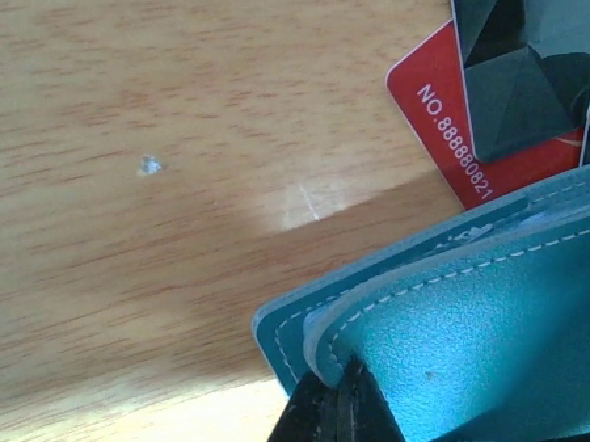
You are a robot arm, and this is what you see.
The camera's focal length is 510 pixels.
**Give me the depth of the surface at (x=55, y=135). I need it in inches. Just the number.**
3

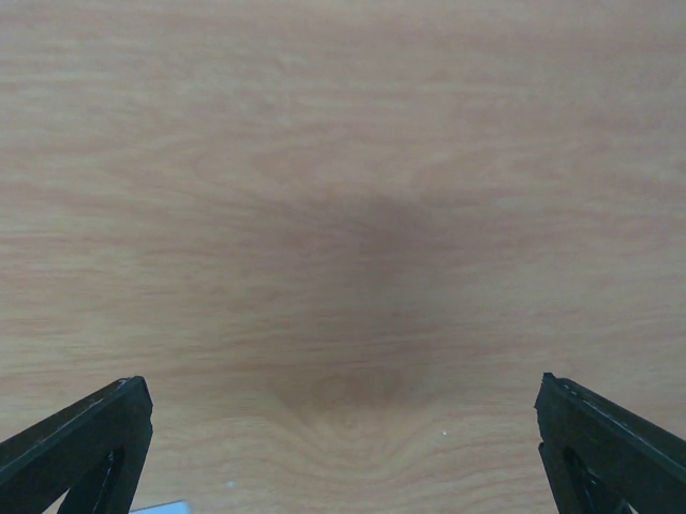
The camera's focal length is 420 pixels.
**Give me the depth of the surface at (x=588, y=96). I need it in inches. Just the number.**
9

